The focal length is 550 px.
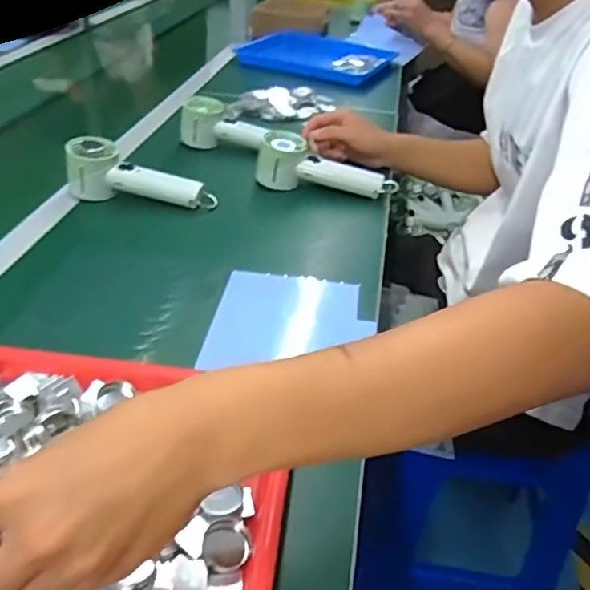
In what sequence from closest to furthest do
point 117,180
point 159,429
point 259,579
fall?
point 159,429 → point 259,579 → point 117,180

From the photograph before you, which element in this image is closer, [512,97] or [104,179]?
[512,97]

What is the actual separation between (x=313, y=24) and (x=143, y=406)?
146.1 centimetres

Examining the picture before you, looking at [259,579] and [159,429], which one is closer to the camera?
[159,429]

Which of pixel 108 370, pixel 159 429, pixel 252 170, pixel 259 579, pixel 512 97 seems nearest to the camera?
pixel 159 429

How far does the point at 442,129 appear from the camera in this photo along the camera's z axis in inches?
63.37

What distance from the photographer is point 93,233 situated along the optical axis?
2.353 feet

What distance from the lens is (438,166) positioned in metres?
0.857

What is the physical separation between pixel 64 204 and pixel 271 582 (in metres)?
0.554

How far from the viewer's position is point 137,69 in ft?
8.656

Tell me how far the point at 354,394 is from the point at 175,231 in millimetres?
539

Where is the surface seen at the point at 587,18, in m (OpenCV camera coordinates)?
(0.253, -0.239, 0.477)

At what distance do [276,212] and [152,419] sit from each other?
1.855 feet

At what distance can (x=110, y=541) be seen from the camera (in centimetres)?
24.7

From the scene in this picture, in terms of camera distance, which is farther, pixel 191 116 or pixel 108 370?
pixel 191 116

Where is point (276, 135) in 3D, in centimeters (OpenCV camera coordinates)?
(-2.6, -22.2, 76.8)

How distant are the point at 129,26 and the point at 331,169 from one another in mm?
2004

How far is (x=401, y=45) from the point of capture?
157.8cm

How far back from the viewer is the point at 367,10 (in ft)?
5.566

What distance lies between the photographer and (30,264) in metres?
0.669

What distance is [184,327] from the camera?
0.782 metres

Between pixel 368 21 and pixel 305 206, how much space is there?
1.128 m

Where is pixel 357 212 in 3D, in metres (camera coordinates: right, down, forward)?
(0.090, -0.119, 0.786)
